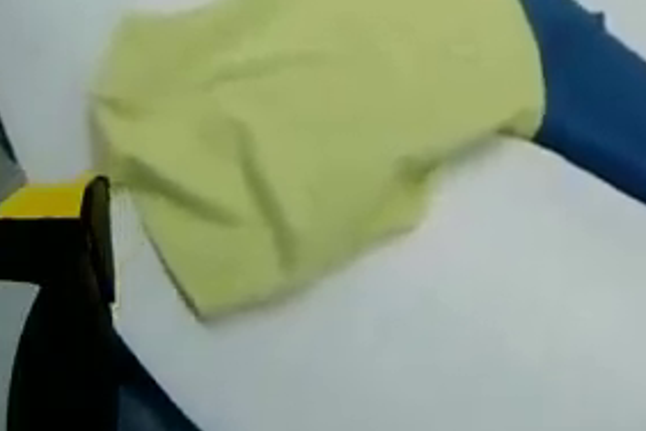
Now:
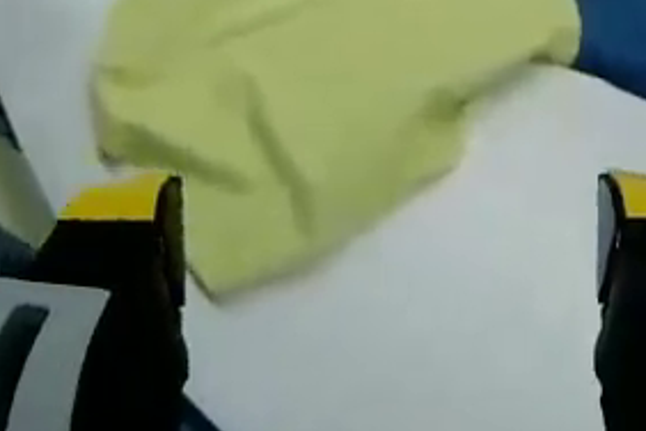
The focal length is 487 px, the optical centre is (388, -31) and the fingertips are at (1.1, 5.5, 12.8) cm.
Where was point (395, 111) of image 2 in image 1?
[371, 169]
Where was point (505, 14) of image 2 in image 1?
[477, 87]
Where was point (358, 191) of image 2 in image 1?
[334, 237]
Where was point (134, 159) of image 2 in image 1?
[130, 186]
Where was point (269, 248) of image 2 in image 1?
[256, 280]
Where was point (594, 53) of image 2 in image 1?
[556, 130]
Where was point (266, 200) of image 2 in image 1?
[252, 237]
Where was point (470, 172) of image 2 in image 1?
[432, 230]
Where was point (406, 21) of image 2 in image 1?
[386, 85]
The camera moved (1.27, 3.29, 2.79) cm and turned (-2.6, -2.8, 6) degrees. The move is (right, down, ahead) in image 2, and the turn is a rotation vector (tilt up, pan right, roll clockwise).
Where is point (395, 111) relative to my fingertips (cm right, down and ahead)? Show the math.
In image 1: (371, 169)
Lens distortion: too large to triangulate
Depth by eye ~ 27.4 cm
Right of the camera ~ 0.4 cm
Down from the camera ~ 8.2 cm
From the fingertips = (right, down, depth) - fingertips = (0.4, 8.2, 27.4) - (1.1, 5.5, 12.8) = (-0.7, 2.7, 14.6) cm
Would closing now pinch that exact spot? no
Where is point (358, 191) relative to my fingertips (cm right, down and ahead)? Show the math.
In image 1: (334, 237)
Lens distortion: significant, but it mostly cancels in the depth
Corrected for the turn = (334, 237) rotated by (2.6, 2.8, -6) degrees = (385, 211)
Shift in x = 385 - 358 = 27 px
Pixels from centre = 385 - 388 = -3 px
Depth = (focal length * move right - pixels from centre * move ahead) / shift = (487 * 1.27 - (-3) * 2.79) / 27 = (618.49 - (-8.37)) / 27 = 626.86 / 27 = 23.2 cm
Right of the camera ~ -1.6 cm
Down from the camera ~ 11.4 cm
From the fingertips = (right, down, depth) - fingertips = (-1.6, 11.4, 23.2) - (1.1, 5.5, 12.8) = (-2.7, 5.9, 10.4) cm
Would closing now pinch that exact spot? no
